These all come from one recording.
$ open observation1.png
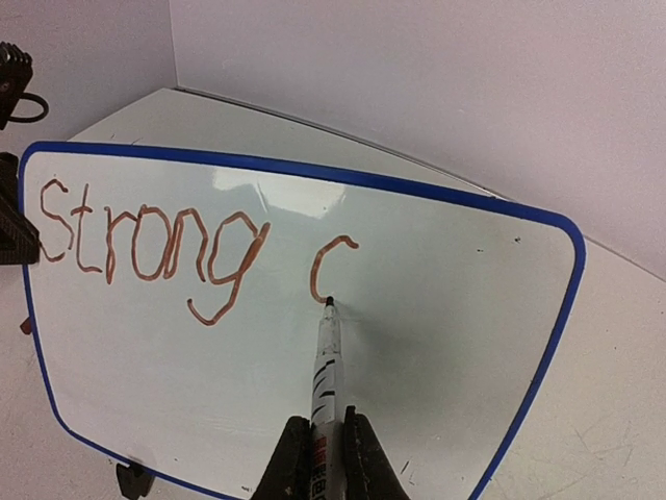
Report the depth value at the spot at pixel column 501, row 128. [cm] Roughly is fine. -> About 46 cm.
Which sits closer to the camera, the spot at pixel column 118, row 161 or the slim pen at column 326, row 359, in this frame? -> The slim pen at column 326, row 359.
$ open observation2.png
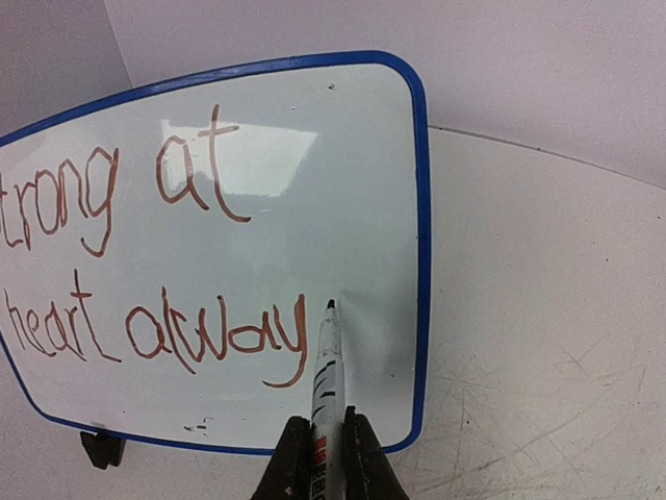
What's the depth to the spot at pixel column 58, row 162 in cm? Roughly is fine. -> About 15 cm.
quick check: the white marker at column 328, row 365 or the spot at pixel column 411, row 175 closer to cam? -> The white marker at column 328, row 365.
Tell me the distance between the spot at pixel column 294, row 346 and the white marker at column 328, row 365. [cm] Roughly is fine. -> About 6 cm.
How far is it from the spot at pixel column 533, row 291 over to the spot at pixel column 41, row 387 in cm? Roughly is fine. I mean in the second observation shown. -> About 41 cm.
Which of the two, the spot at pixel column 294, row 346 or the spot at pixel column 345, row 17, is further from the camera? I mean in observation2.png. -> The spot at pixel column 345, row 17.
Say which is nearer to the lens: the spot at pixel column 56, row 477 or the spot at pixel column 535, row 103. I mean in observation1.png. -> The spot at pixel column 56, row 477.
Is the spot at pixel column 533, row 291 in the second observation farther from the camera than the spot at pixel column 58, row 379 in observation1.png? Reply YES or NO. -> YES.
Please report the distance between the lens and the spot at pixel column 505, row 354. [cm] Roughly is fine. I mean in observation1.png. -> About 14 cm.
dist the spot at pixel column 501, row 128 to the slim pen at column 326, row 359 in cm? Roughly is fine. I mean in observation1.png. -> About 48 cm.
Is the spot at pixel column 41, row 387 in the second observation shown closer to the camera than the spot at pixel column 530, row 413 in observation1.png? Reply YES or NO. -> YES.
